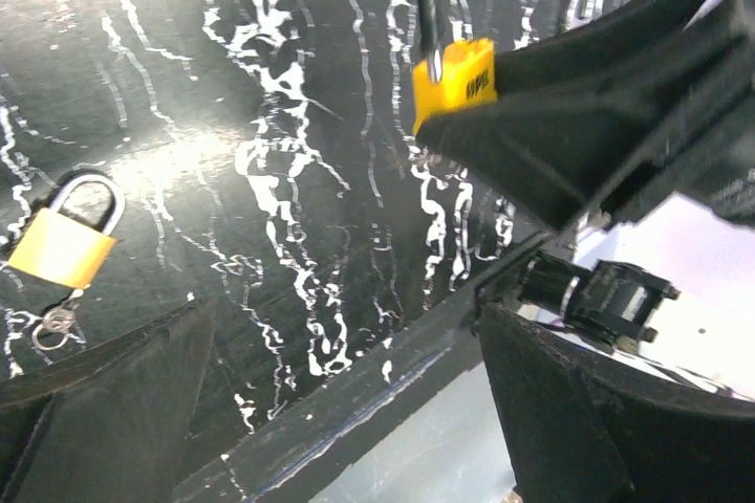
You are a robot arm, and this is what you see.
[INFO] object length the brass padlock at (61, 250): 5.8 cm.
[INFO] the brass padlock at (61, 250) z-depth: 21.6 cm.
